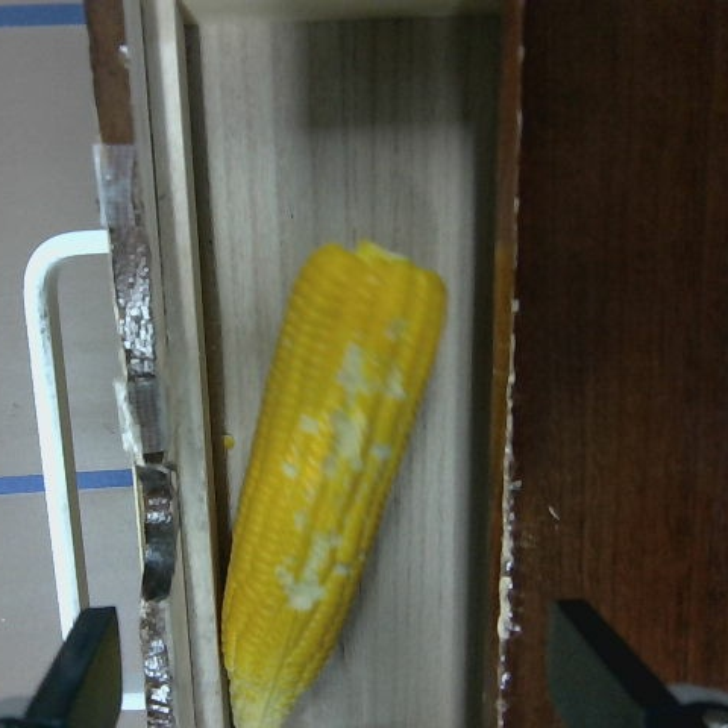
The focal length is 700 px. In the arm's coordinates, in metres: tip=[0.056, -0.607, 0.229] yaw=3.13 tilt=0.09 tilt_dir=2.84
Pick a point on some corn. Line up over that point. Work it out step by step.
Corn: pixel (363, 325)
Spot straight below the gripper: (299, 525)
Gap right in the picture ≈ 0.019 m
Gap up in the picture ≈ 0.062 m
Picture right, in the arm's axes = (cos(yaw), sin(yaw)) = (cos(3.13), sin(3.13)) = (-1.000, 0.012)
Picture up, in the arm's axes = (-sin(yaw), cos(yaw)) = (-0.012, -1.000)
Move = gap right · picture right + gap up · picture up = 0.019 · (-1.000, 0.012) + 0.062 · (-0.012, -1.000) = (-0.020, -0.062) m
Target = tip + move = (0.056, -0.607) + (-0.020, -0.062) = (0.036, -0.669) m
Distance to move = √((-0.020)² + (-0.062)²) = 0.065 m
Lined up to begin with (within 0.02 m)? 0.065 ≥ 0.02, so no
